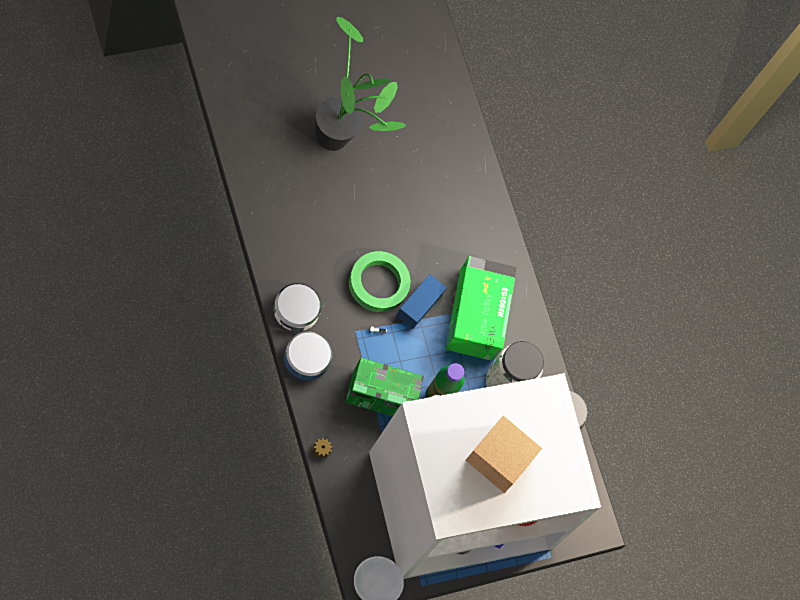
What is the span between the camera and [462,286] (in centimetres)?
385.9

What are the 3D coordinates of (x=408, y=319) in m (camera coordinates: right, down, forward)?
(0.016, 0.036, 3.858)

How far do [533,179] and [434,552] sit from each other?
5.497 feet

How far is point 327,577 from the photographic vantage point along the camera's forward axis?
462.2 cm

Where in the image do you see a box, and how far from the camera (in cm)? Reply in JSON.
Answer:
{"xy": [481, 308], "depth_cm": 384.1}

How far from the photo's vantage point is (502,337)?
383.0 cm

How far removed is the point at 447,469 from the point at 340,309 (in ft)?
1.662

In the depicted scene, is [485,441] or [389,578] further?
[389,578]

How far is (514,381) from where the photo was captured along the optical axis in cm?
376.2

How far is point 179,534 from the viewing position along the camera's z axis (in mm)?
4589

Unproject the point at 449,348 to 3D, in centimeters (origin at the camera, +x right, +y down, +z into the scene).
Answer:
(9.2, 9.0, 387.0)

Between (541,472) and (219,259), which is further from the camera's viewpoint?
(219,259)

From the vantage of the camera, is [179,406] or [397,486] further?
[179,406]

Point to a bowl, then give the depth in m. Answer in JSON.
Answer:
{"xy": [378, 579], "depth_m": 3.700}

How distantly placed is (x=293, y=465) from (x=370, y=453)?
0.946 meters

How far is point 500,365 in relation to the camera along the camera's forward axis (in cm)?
376.9

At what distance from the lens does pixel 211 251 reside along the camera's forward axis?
4.833 metres

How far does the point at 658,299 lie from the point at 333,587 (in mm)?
1076

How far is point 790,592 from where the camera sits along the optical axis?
482.7 cm
